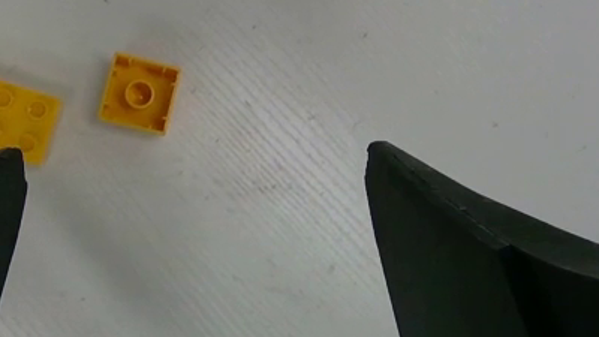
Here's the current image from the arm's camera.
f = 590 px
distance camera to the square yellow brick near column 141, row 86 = 28 cm
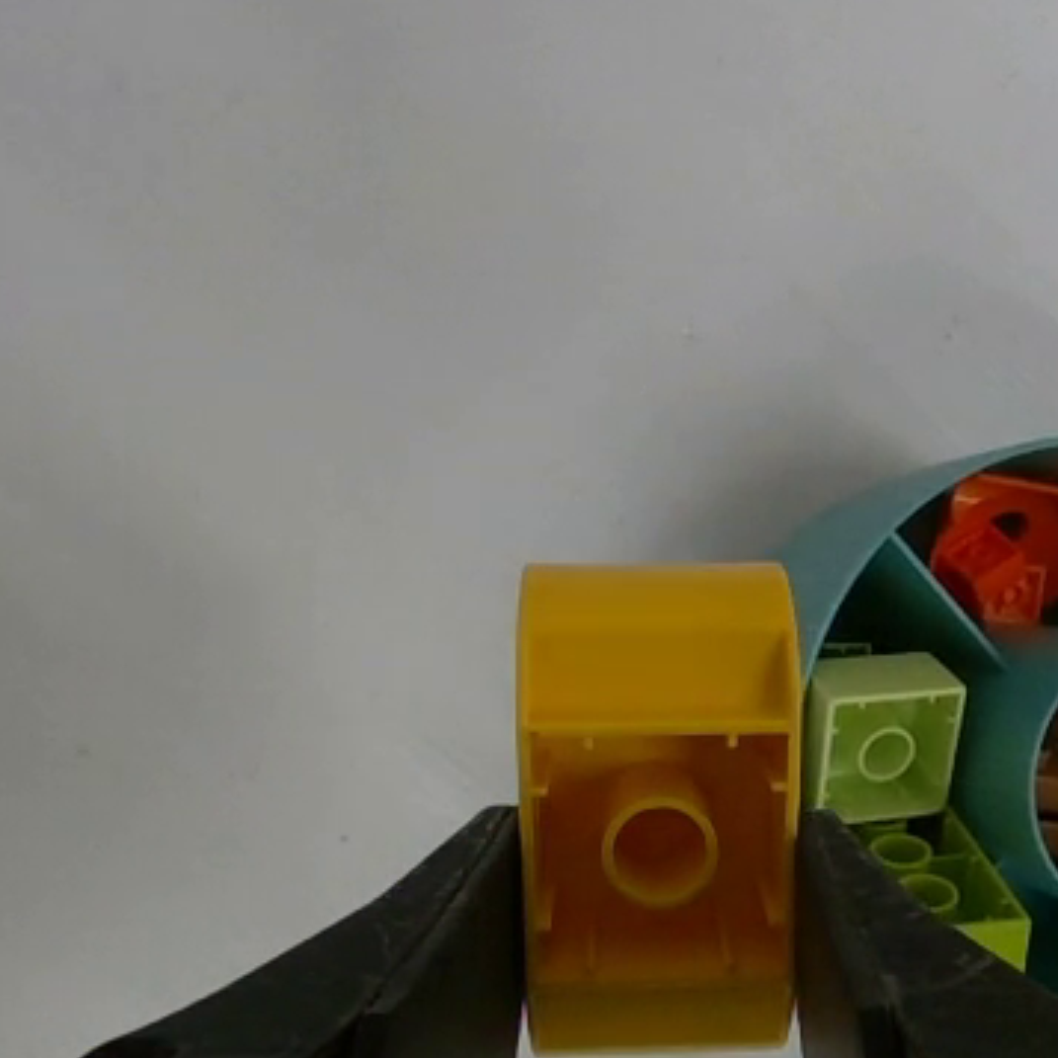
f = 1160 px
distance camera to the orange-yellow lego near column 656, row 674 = 13 cm
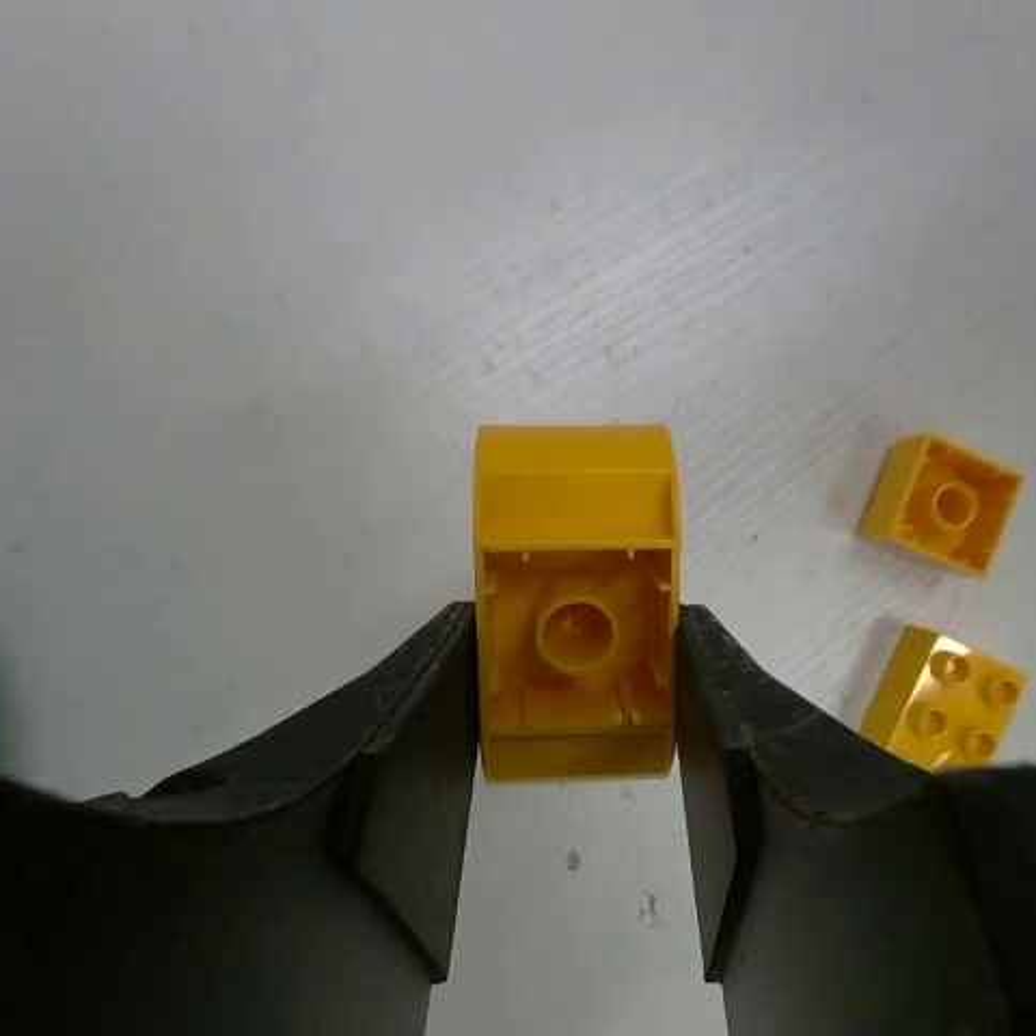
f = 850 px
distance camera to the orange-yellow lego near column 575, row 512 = 13 cm
